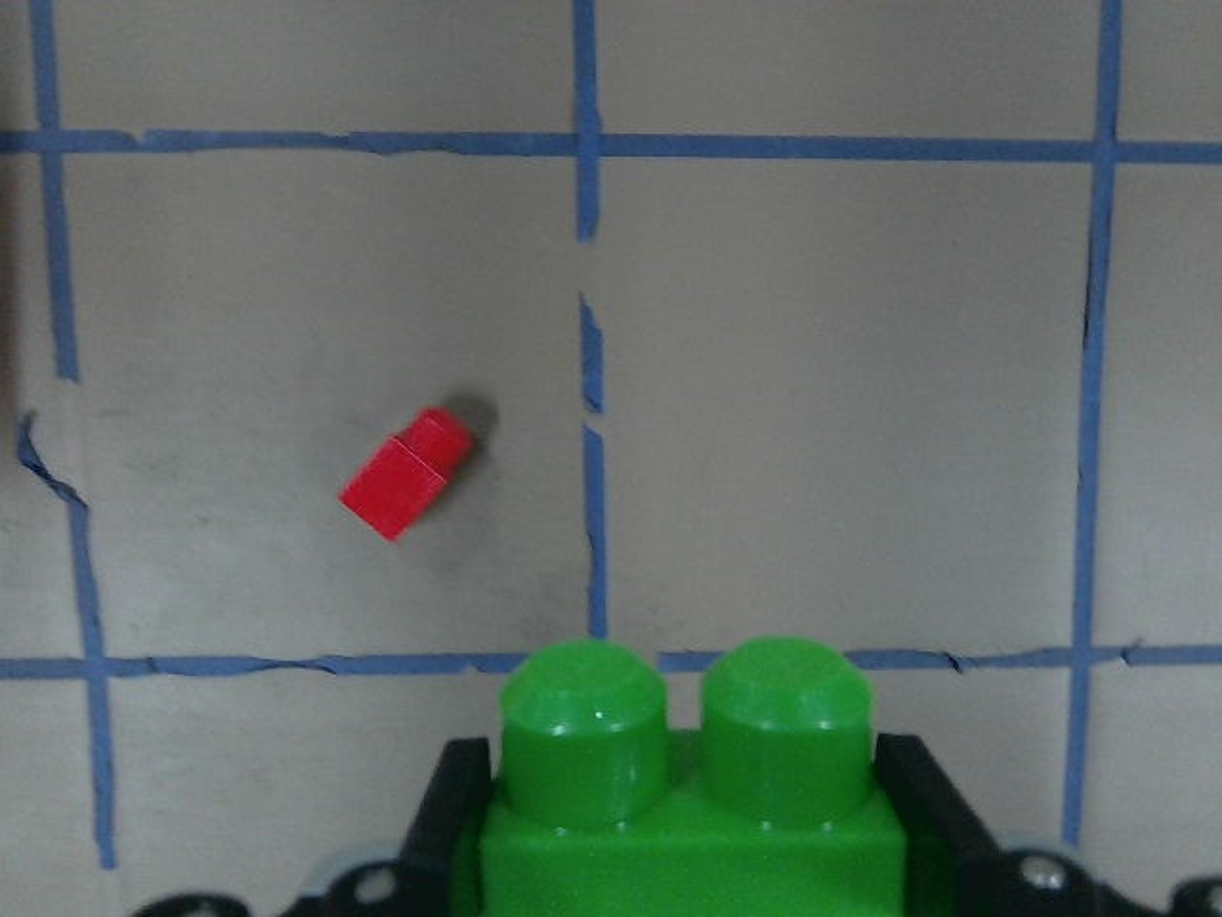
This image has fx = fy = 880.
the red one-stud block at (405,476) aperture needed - 3.1 centimetres
